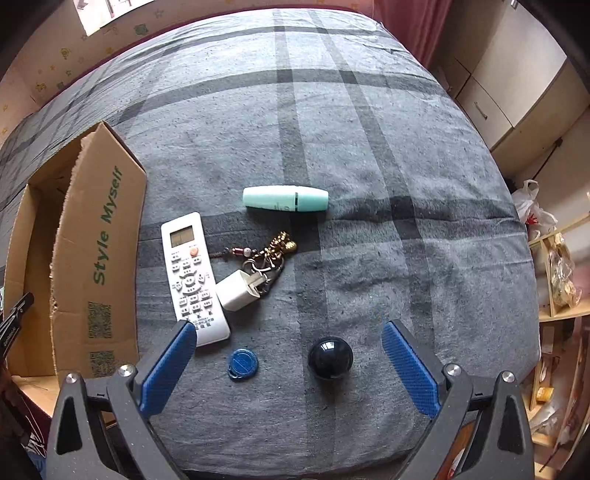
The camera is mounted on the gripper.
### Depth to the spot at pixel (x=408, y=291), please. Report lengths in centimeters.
20.6

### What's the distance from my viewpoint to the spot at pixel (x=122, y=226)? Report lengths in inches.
7.7

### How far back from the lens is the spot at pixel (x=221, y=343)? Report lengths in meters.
0.199

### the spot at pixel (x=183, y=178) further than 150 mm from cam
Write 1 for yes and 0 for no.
1

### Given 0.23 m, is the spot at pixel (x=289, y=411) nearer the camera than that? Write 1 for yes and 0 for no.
1

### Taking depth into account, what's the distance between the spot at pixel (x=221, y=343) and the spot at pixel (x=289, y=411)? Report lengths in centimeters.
9.3

